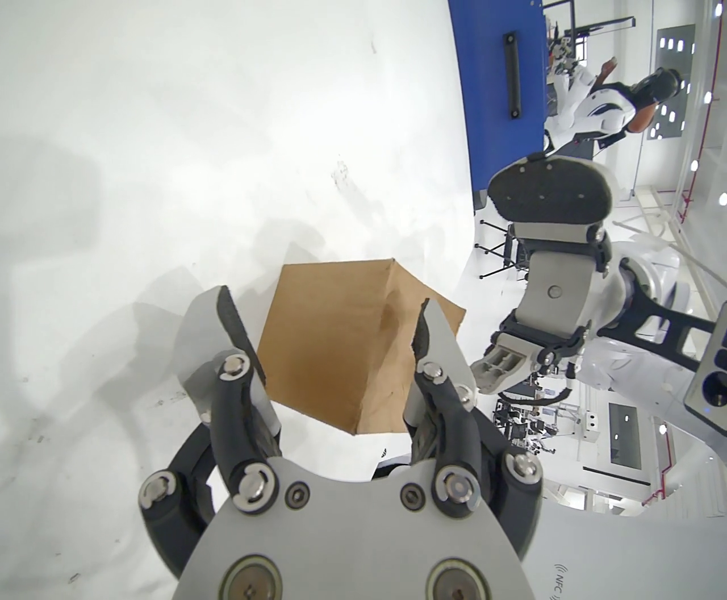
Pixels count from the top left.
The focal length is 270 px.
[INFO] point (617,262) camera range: 7.0 inches.
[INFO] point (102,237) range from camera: 3.9 inches.
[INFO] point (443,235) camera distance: 16.8 inches.
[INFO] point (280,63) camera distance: 6.2 inches.
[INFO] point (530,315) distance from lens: 7.3 inches.
